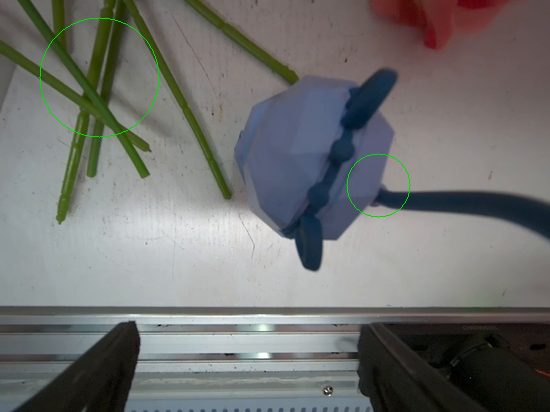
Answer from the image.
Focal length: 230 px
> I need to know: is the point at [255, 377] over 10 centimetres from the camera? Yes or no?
yes
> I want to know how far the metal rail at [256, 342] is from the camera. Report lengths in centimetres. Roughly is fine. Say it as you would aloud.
twenty-one centimetres
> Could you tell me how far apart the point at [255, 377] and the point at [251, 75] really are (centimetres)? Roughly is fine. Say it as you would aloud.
twenty-four centimetres
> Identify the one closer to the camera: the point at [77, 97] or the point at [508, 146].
the point at [77, 97]
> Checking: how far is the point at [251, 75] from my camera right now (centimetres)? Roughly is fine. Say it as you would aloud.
fifteen centimetres
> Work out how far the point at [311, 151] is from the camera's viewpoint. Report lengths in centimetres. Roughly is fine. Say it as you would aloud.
seven centimetres
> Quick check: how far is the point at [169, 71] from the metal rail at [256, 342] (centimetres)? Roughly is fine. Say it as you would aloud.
twenty-one centimetres
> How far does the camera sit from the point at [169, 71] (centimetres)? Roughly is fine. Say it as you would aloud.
thirteen centimetres
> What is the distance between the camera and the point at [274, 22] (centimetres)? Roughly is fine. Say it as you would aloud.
fourteen centimetres
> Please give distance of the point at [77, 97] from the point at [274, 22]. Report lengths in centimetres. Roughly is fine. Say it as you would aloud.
thirteen centimetres
